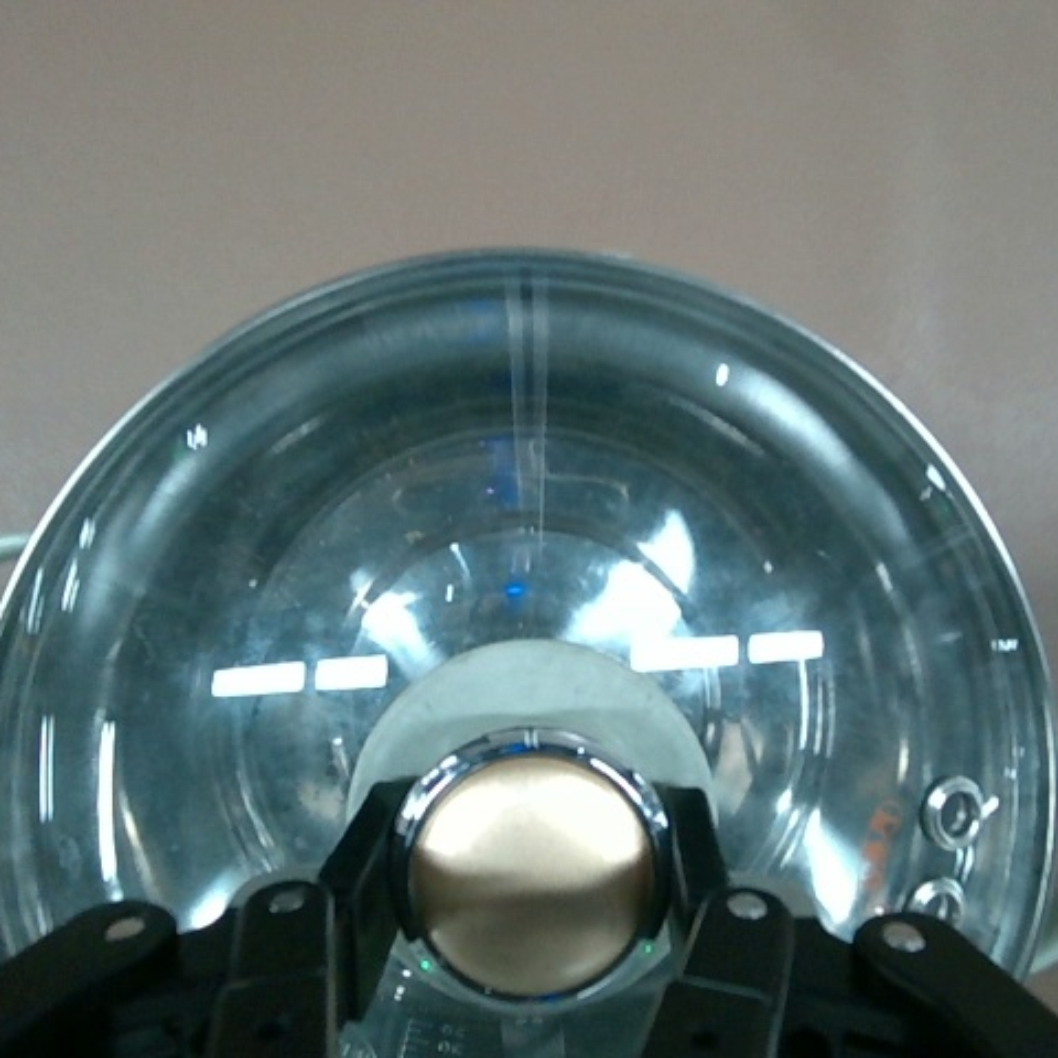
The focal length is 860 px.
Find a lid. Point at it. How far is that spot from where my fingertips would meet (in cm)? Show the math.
Where the fingertips would meet: pixel (537, 861), depth ≈ 16.4 cm
Lid: pixel (580, 461), depth ≈ 21.1 cm
Ahead = object depth - fingertip depth = 21.1 - 16.4 = 4.7 cm
Right of the fingertips ≈ 0.8 cm
Down from the fingertips ≈ -8.1 cm
Total distance = √(ahead² + right² + down²) = √(4.7² + 0.8² + (-8.1)²) = 9.4 cm
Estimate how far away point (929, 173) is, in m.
0.349
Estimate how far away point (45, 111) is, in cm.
32.2
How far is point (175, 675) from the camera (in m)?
0.207
